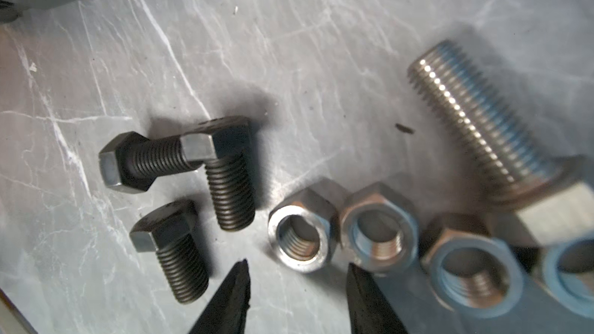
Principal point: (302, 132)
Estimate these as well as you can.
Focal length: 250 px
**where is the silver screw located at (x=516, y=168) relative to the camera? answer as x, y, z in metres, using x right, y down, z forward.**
(0.053, 0.008, 0.060)

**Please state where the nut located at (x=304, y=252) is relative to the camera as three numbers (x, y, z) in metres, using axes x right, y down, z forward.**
(0.003, 0.043, 0.094)

